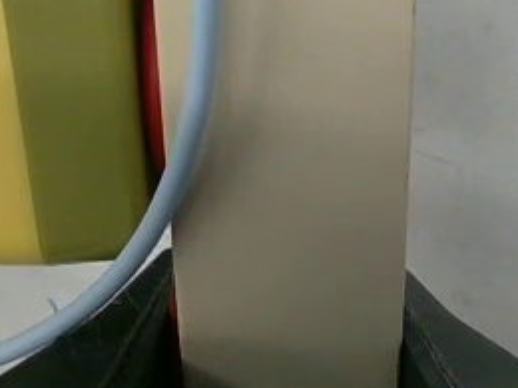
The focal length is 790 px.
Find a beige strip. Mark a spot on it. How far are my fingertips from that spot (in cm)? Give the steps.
Where the fingertips would meet: at (281, 270), depth ≈ 14.9 cm
Beige strip: at (293, 227), depth ≈ 9.1 cm
Ahead = object depth − fingertip depth = 9.1 − 14.9 = -5.8 cm
Right of the fingertips ≈ 0.2 cm
Down from the fingertips ≈ -1.2 cm
Distance = √(ahead² + right² + down²) = √((-5.8)² + 0.2² + (-1.2)²) = 5.9 cm
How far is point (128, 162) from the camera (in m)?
0.088
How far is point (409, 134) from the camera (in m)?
0.088
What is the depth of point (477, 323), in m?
0.198
